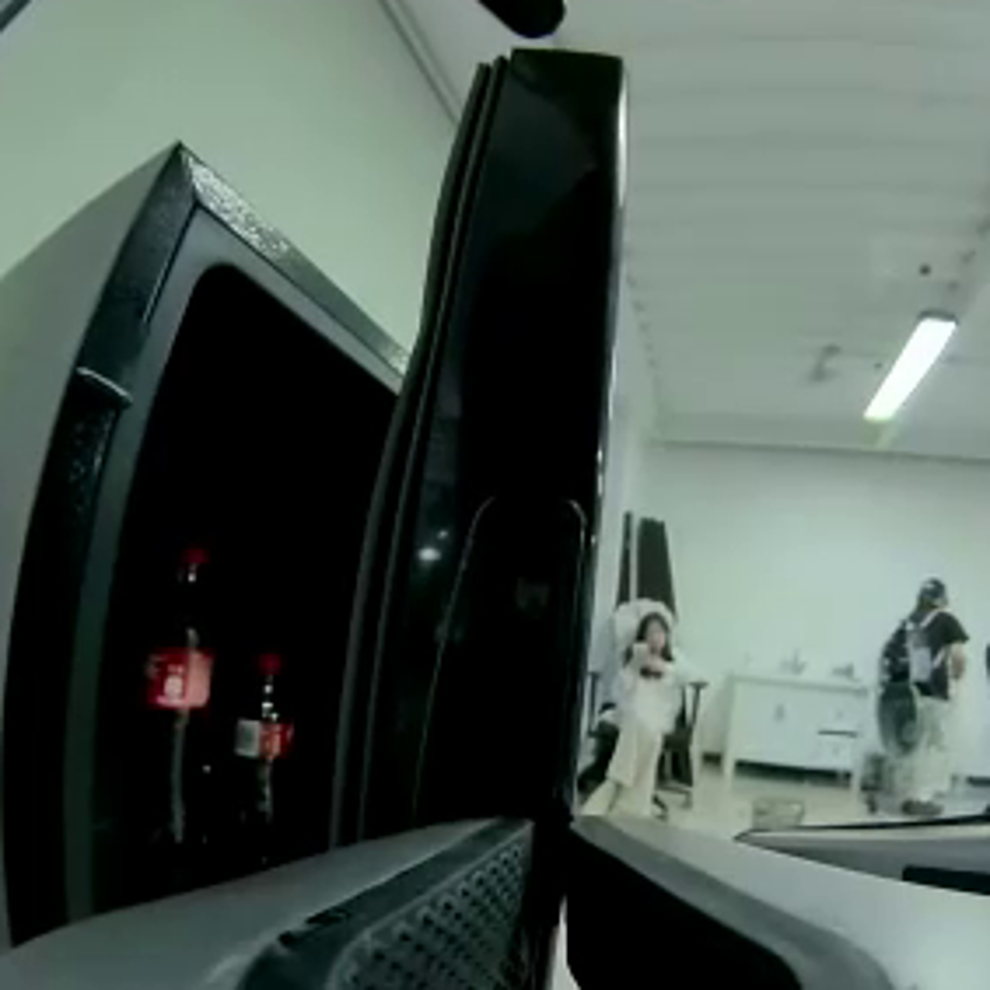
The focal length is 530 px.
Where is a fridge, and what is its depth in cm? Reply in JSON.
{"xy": [103, 610], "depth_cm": 16.5}
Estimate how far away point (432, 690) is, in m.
0.11
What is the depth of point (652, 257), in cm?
277.6
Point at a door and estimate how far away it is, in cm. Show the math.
Pixel: (505, 477)
Edge pixels: (397, 437), (599, 457)
Apparent size = √((599 − 397)² + (457 − 437)²) = 203 px
Actual size ≈ 4.3 cm
Depth = focal length × actual size / apparent size = 530 × 4.3 / 203 = 11.2 cm
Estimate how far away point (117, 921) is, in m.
0.05
